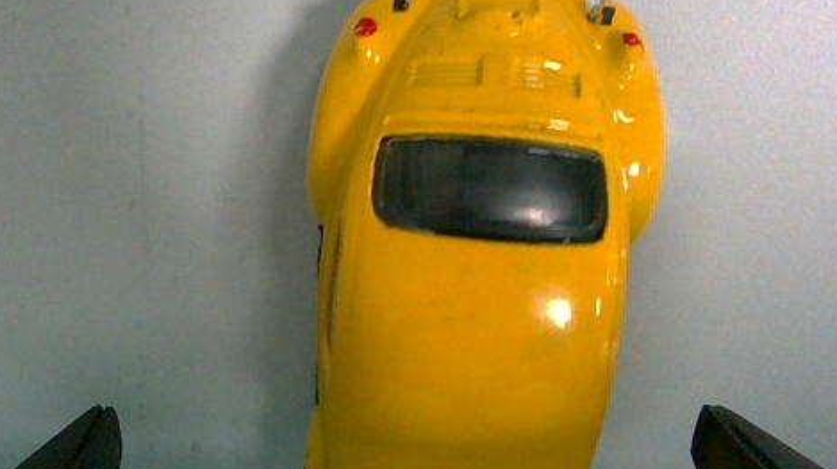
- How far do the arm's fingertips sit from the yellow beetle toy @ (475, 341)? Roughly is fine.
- 3cm.
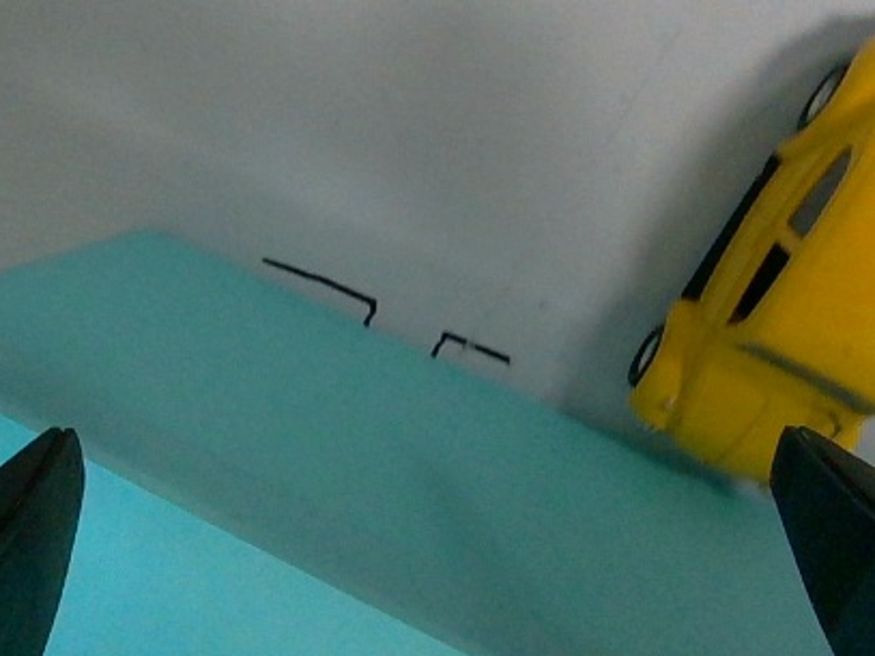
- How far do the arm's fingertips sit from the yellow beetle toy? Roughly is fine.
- 9cm.
